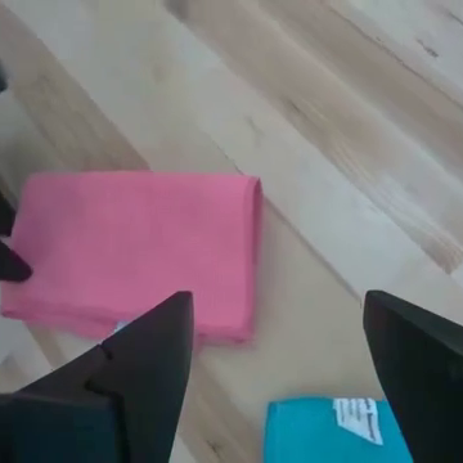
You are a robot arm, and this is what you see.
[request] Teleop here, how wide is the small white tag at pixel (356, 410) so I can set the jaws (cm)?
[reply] 2.0 centimeters.
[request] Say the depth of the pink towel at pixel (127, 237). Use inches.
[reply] 9.9 inches.
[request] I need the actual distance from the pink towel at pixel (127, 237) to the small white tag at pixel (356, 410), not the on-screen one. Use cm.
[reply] 16.1 centimeters.
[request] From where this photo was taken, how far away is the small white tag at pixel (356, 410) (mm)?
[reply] 217 millimeters.
